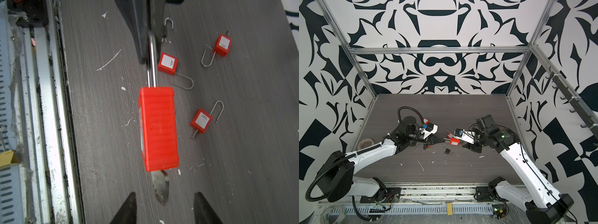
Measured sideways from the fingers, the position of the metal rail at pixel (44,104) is 26 cm to the left.
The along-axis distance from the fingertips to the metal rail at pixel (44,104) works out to 22 cm.
